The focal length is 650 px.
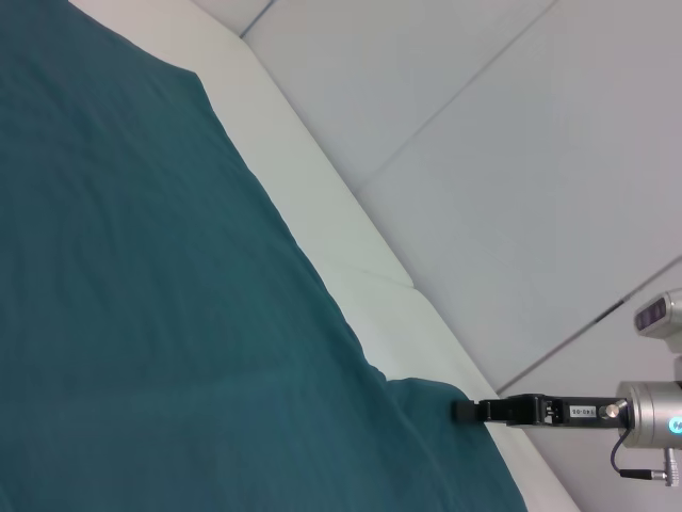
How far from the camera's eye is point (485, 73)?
0.93m

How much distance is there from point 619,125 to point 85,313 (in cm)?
71.8

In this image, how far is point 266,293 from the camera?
527 millimetres

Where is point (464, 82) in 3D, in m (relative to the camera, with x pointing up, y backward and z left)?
(0.259, -0.949, -0.189)

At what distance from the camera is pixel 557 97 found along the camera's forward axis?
873 millimetres

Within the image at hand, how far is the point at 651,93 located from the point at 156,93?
0.59 meters

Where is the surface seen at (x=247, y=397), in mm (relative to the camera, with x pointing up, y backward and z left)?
(-85, -404, 54)

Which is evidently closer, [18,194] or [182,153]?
[18,194]

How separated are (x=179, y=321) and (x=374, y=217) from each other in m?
0.64

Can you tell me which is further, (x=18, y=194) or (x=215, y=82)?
(x=215, y=82)

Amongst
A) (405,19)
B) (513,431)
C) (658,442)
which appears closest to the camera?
(658,442)

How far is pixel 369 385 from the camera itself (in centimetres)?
53.0

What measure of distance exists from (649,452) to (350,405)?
467mm

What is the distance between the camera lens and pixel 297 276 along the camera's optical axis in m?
0.60

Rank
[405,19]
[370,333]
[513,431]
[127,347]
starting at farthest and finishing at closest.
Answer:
[405,19] > [513,431] > [370,333] > [127,347]

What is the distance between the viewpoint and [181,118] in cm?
64.9

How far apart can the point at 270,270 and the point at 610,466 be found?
516mm

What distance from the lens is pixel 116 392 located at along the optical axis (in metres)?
0.32

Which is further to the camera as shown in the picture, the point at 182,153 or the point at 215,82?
the point at 215,82

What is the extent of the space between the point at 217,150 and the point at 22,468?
45.9 centimetres

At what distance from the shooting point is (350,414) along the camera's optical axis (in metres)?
0.49

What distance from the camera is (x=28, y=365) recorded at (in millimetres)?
288

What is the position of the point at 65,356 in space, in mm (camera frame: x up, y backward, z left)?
(-46, -309, 127)
